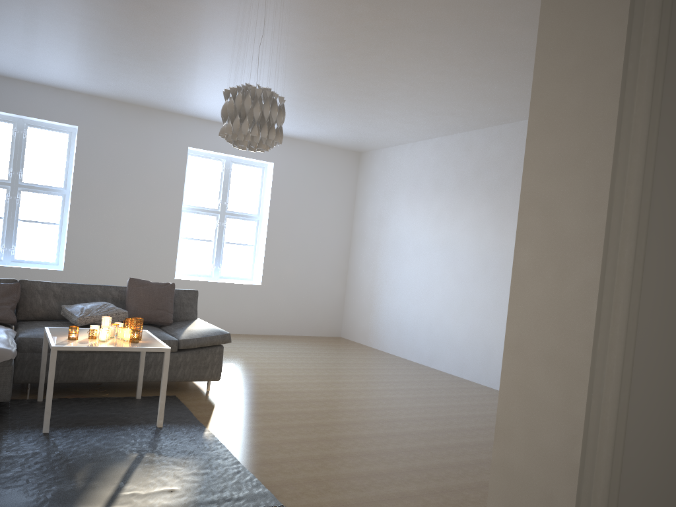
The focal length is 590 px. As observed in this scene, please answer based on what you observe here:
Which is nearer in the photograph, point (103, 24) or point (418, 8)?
point (418, 8)

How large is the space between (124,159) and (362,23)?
4.23 m

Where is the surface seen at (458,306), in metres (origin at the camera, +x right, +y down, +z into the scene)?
(1.37, 0.50, 6.64)

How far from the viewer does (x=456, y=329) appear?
6632 millimetres

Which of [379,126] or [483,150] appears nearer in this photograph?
[483,150]

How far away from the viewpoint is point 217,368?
4665 mm

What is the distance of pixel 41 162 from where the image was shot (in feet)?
22.8

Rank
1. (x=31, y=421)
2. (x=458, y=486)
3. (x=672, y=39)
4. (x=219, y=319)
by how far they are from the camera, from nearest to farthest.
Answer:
(x=672, y=39), (x=458, y=486), (x=31, y=421), (x=219, y=319)

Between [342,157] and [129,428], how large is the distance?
5869 mm

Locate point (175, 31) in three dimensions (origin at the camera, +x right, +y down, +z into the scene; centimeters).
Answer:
(-125, -179, 453)

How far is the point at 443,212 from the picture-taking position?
701cm

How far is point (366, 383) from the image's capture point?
5.64 meters

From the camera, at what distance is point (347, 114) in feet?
21.5

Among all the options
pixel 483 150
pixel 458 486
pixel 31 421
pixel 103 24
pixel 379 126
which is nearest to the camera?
pixel 458 486

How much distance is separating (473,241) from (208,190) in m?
3.65

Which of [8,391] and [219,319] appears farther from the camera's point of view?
[219,319]

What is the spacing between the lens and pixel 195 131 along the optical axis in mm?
7573

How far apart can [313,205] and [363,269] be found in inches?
46.2

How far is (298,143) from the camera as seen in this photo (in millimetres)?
8303

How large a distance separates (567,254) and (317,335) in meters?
7.97

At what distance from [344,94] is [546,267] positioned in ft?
17.3

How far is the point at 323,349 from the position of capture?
294 inches

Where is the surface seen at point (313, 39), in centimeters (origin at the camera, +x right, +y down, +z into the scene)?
(-18, -167, 439)
